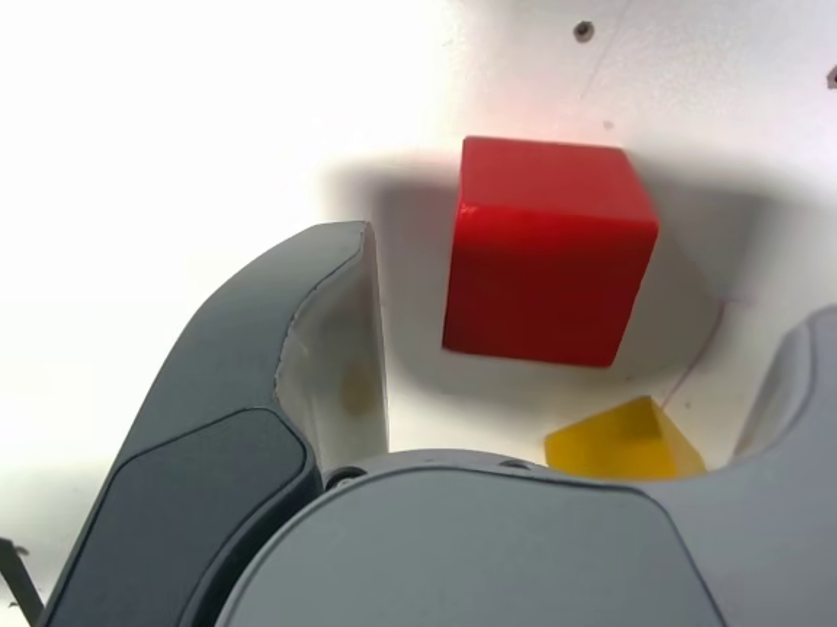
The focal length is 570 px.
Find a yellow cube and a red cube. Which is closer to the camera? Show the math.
Yellow cube: pixel (622, 439), depth ≈ 17.9 cm
Red cube: pixel (547, 250), depth ≈ 11.1 cm
Comparison: 11.1 < 17.9
Closer: red cube
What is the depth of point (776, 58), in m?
0.124
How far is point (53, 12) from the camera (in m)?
0.146
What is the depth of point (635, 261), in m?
0.109
